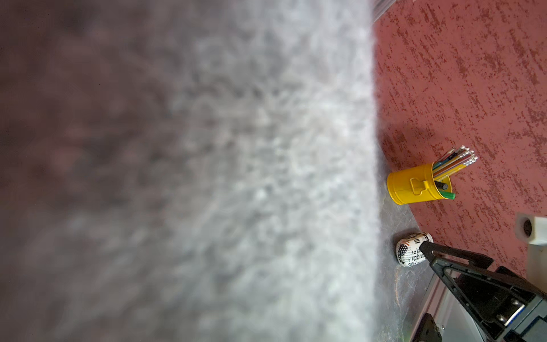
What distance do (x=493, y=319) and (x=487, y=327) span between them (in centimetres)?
1.2

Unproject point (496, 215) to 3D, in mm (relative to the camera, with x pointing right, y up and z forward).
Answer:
(585, -111, 497)

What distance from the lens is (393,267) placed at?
1.603 ft

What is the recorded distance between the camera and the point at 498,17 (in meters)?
0.40

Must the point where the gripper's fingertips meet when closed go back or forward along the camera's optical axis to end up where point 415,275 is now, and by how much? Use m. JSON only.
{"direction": "forward", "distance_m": 0.427}

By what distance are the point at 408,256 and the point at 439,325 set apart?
215 mm

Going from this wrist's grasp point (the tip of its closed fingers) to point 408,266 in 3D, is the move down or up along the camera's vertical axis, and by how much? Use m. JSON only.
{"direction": "down", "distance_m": 0.179}

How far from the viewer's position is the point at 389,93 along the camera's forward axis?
1.949 feet

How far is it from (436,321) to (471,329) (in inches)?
7.68

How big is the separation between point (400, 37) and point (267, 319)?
714 mm

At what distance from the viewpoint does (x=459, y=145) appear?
0.51 meters

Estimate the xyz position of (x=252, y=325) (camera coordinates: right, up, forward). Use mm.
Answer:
(-6, -48, 63)

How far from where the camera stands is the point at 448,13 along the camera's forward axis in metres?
0.45

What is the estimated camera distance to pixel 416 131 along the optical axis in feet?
1.88

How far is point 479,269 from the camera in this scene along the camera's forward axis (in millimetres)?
223

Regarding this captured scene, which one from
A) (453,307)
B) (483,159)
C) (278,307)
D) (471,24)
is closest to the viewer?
(278,307)

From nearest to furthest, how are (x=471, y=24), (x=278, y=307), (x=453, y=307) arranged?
(x=278, y=307) < (x=471, y=24) < (x=453, y=307)

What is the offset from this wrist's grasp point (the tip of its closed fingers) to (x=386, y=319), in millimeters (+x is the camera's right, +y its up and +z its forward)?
(259, -267, 337)

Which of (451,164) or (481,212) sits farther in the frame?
(481,212)

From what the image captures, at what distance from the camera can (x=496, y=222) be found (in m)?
0.50

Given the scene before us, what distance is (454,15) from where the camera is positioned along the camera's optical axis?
17.49 inches

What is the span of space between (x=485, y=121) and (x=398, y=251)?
0.36 metres

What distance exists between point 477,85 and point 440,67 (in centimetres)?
8.9

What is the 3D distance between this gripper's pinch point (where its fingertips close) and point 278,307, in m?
0.30

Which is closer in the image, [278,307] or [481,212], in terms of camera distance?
[278,307]

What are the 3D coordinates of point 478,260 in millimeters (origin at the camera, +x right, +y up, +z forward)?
(284, -118, 262)
